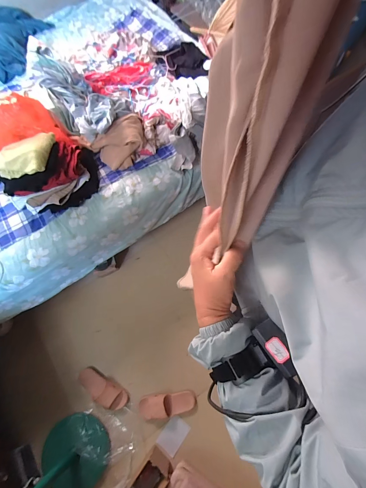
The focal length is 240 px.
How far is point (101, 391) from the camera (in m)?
1.098
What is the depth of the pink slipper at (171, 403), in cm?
111.1
